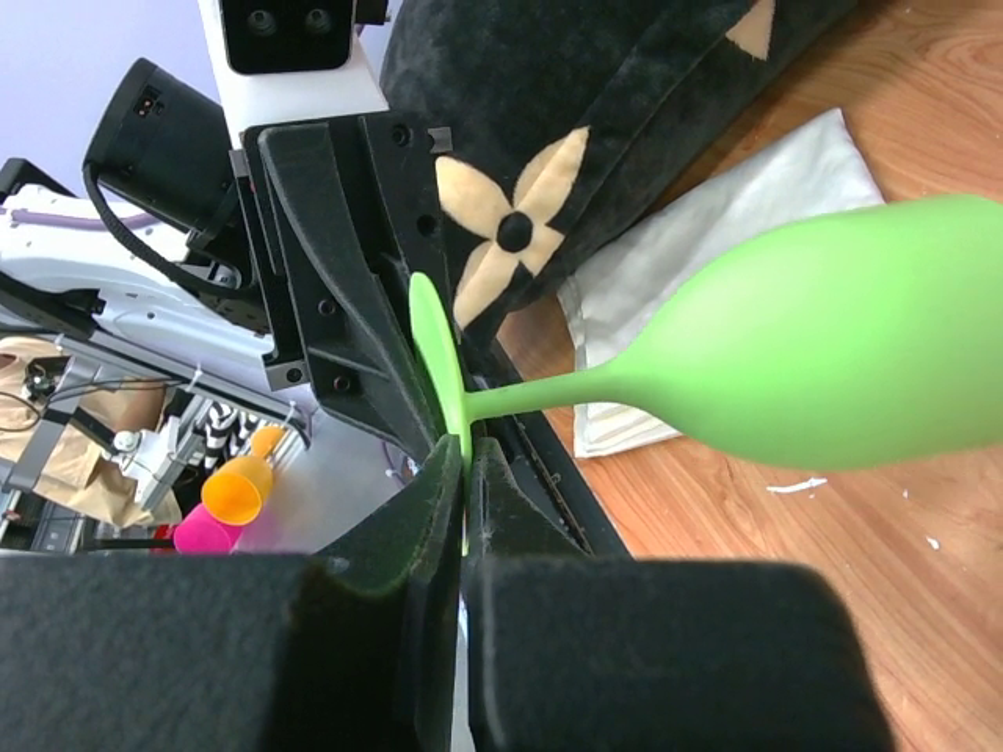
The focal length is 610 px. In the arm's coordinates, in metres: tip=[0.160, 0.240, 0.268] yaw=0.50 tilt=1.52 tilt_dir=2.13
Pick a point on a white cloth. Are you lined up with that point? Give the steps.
White cloth: pixel (812, 173)
Going straight down, the gripper lands at: (857, 629)
Offset right in the image ≈ 0.068 m (measured parallel to the ground, though from here the point appears left of the landing spot)
Offset up in the image ≈ 0.274 m
Image right, in the arm's axes = (cos(yaw), sin(yaw)) = (cos(0.50), sin(0.50)) = (0.878, 0.479)
Image up, in the arm's axes = (-sin(yaw), cos(yaw)) = (-0.479, 0.878)
Move = offset right · image right + offset up · image up = 0.068 · (0.878, 0.479) + 0.274 · (-0.479, 0.878) = (-0.072, 0.273) m
Goal = tip + move = (0.160, 0.240) + (-0.072, 0.273) = (0.088, 0.513) m
Length of the move = √((-0.072)² + 0.273²) = 0.282 m
Lined up (within 0.02 m)? 0.282 ≥ 0.02, so no
